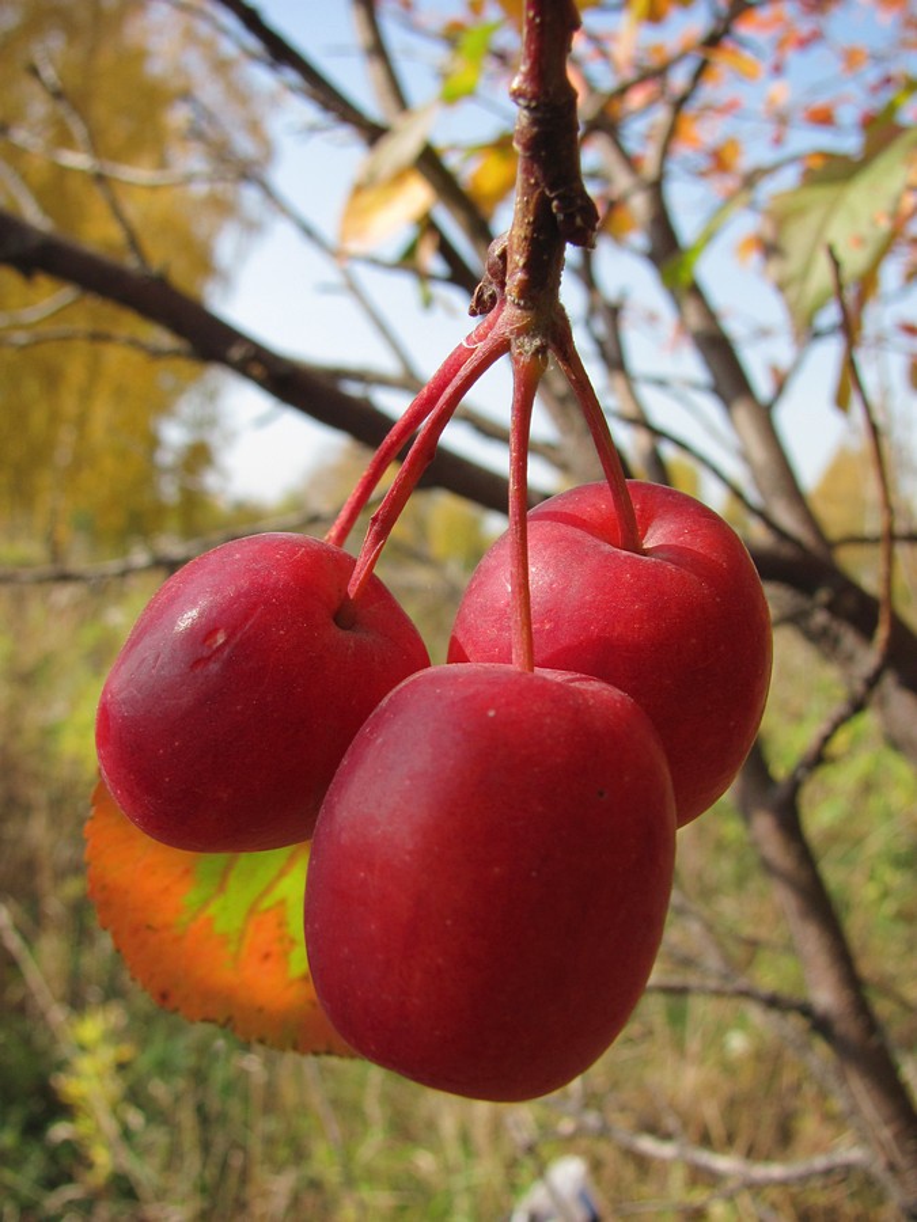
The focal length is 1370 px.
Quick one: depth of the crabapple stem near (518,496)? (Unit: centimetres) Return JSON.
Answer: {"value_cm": 9.7}
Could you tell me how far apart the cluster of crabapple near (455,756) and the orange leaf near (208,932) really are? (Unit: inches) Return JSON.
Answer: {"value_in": 1.9}
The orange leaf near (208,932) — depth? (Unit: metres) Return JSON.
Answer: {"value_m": 0.128}
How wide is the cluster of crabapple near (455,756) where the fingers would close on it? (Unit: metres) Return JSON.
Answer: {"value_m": 0.046}
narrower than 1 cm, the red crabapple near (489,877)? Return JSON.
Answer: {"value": false}
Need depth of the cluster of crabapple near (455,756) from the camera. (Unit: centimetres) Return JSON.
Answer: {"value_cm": 9.0}
